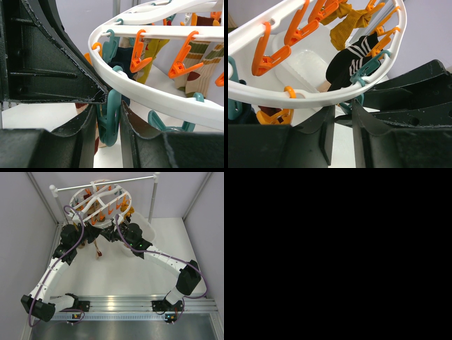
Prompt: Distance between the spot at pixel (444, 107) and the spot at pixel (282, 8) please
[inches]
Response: 7.0

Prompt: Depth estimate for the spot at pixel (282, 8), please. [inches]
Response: 5.1

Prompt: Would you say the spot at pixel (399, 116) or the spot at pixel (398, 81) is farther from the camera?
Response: spot at pixel (398, 81)

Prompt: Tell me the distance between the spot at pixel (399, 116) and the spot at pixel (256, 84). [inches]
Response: 18.1

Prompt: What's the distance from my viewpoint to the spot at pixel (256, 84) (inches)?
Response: 17.5

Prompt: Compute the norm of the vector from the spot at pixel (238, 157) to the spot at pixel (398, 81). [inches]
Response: 6.3

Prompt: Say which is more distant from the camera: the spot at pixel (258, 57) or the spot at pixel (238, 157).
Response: spot at pixel (258, 57)

